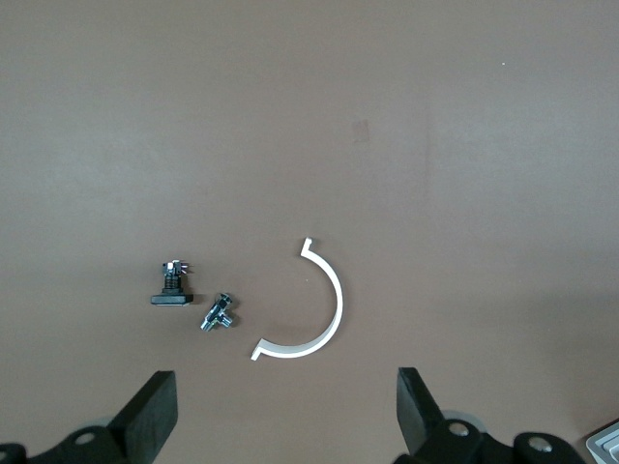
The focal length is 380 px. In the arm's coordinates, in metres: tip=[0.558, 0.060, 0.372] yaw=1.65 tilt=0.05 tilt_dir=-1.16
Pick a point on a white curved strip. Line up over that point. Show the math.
White curved strip: at (267, 348)
Where the gripper would land: (316, 254)
Offset right in the picture ≈ -0.073 m
Offset up in the picture ≈ -0.137 m
Picture right, in the arm's axes = (cos(yaw), sin(yaw)) = (cos(1.65), sin(1.65)) = (-0.079, 0.997)
Picture up, in the arm's axes = (-sin(yaw), cos(yaw)) = (-0.997, -0.079)
Move = offset right · picture right + offset up · picture up = -0.073 · (-0.079, 0.997) + (-0.137) · (-0.997, -0.079) = (0.142, -0.062) m
Target = tip + move = (0.558, 0.060) + (0.142, -0.062) = (0.700, -0.002) m
Length of the move = √(0.142² + (-0.062)²) = 0.155 m
Already lined up (within 0.02 m)? 0.155 ≥ 0.02, so no
